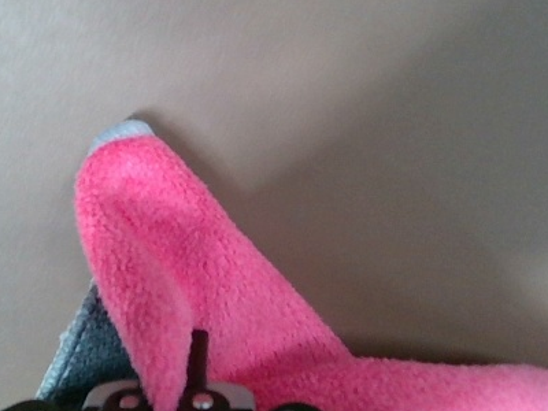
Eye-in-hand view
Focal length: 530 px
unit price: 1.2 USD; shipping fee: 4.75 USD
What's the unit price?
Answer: 1.2 USD
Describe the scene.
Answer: A bright pink, fluffy piece of fabric is bunched up in front of a plain grey-beige surface, with a darker grey-blue textured material behind it on the left. Parts of a gripper show at the bottom edge. Soft shadows fall across the surface.
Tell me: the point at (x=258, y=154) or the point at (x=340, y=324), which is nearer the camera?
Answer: the point at (x=258, y=154)
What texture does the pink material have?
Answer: It looks soft and fluffy, like fleece or terry.
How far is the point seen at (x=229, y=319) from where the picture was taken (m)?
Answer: 0.157 meters
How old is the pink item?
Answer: I can't tell its age from the photo.
